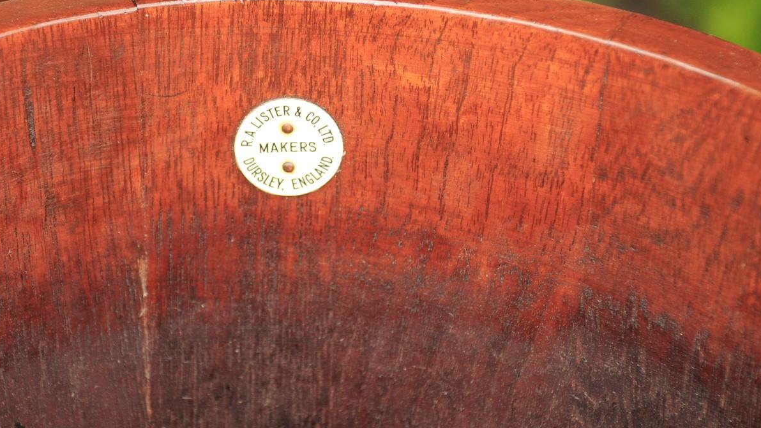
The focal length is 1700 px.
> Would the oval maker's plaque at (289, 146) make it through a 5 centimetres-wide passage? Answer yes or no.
Yes.
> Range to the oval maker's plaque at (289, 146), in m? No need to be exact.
About 0.50 metres from the camera.
